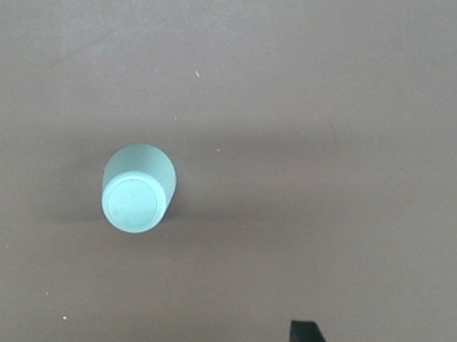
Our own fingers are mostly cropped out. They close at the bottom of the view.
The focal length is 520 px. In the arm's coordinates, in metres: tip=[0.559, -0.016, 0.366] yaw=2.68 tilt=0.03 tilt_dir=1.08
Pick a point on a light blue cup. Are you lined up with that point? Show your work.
Light blue cup: at (139, 177)
Spot straight below the gripper: (163, 151)
Offset right in the picture ~ -0.020 m
Offset up in the picture ~ -0.010 m
Picture right, in the arm's axes = (cos(yaw), sin(yaw)) = (cos(2.68), sin(2.68)) = (-0.895, 0.445)
Picture up, in the arm's axes = (-sin(yaw), cos(yaw)) = (-0.445, -0.895)
Move = offset right * picture right + offset up * picture up = -0.020 * (-0.895, 0.445) + (-0.010) * (-0.445, -0.895) = (0.022, 0.000) m
New position = tip + move = (0.559, -0.016) + (0.022, 0.000) = (0.581, -0.016) m
Distance to move = sqrt(0.022**2 + 0.000**2) = 0.022 m
Lined up (within 0.02 m)? 0.022 >= 0.02, so no
